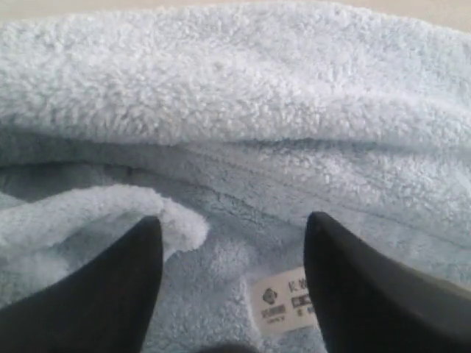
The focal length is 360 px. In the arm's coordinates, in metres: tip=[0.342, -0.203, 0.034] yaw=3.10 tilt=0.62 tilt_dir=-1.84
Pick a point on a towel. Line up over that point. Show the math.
Towel: at (229, 121)
Going straight down, the gripper lands at: (224, 255)
Gap right in the picture ≈ -0.005 m
Gap up in the picture ≈ 0.044 m
Picture right, in the arm's axes = (cos(yaw), sin(yaw)) = (cos(3.10), sin(3.10)) = (-0.999, 0.042)
Picture up, in the arm's axes = (-sin(yaw), cos(yaw)) = (-0.042, -0.999)
Move = gap right × picture right + gap up × picture up = -0.005 × (-0.999, 0.042) + 0.044 × (-0.042, -0.999) = (0.003, -0.044) m
Goal = tip + move = (0.342, -0.203) + (0.003, -0.044) = (0.345, -0.247) m
Length of the move = √(0.003² + (-0.044)²) = 0.044 m
Lined up before moving (within 0.02 m)? 0.044 ≥ 0.02, so no
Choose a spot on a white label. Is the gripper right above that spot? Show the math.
White label: at (282, 305)
Going straight down, the gripper lands at: (224, 255)
Gap right in the picture ≈ 0.022 m
Gap up in the picture ≈ -0.019 m
Picture right, in the arm's axes = (cos(yaw), sin(yaw)) = (cos(3.10), sin(3.10)) = (-0.999, 0.042)
Picture up, in the arm's axes = (-sin(yaw), cos(yaw)) = (-0.042, -0.999)
Move = gap right × picture right + gap up × picture up = 0.022 × (-0.999, 0.042) + (-0.019) × (-0.042, -0.999) = (-0.021, 0.020) m
Goal = tip + move = (0.342, -0.203) + (-0.021, 0.020) = (0.321, -0.183) m
Length of the move = √((-0.021)² + 0.020²) = 0.029 m
Lined up (within 0.02 m)? 0.029 ≥ 0.02, so no
